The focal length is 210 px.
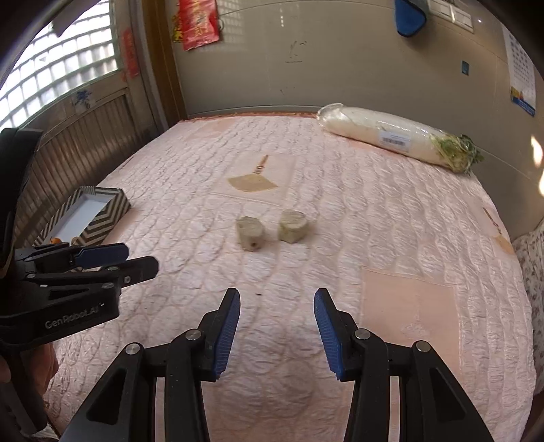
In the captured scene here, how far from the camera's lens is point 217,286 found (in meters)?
0.176

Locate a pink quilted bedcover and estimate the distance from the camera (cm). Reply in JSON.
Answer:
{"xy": [373, 211], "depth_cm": 22.1}

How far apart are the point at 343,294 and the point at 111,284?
162 mm

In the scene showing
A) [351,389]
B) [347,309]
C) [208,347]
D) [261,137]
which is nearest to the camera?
[208,347]

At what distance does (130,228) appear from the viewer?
24.1 cm

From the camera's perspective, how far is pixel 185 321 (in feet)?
0.510

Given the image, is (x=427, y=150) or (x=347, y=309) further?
(x=427, y=150)

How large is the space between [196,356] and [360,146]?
1.272 ft

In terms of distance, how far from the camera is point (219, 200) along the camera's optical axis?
0.257 meters

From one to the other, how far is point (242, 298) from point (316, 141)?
1.037ft

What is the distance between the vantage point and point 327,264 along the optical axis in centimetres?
18.1

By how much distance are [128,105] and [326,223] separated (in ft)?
2.488

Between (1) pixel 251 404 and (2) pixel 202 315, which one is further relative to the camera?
(2) pixel 202 315

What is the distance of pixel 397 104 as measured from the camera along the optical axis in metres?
0.459

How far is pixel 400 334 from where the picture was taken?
0.426 ft

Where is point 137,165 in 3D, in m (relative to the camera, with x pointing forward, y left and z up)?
(0.388, 0.314, 0.176)

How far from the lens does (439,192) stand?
23.5 centimetres

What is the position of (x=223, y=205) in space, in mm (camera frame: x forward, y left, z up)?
(248, 60, 44)
